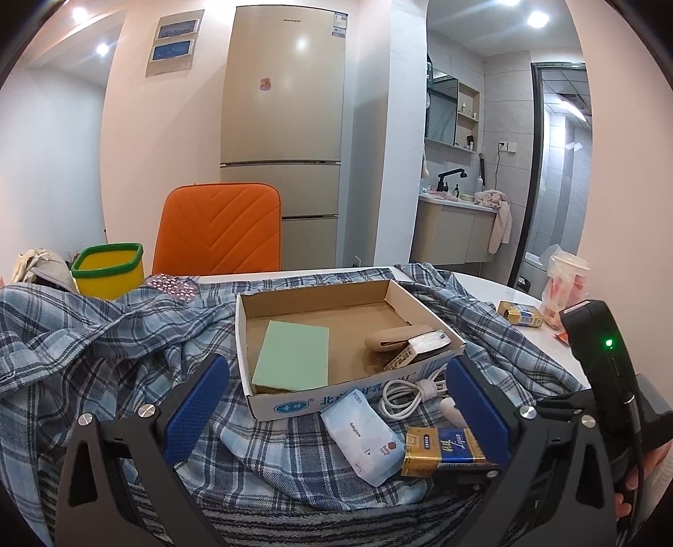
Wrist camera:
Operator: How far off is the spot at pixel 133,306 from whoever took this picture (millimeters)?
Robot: approximately 305 millimeters
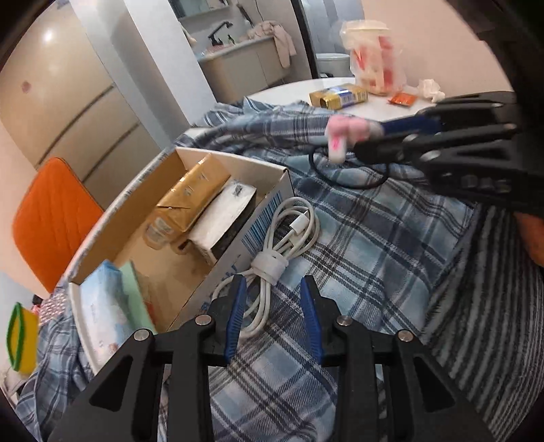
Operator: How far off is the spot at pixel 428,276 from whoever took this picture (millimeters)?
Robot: approximately 114 millimeters
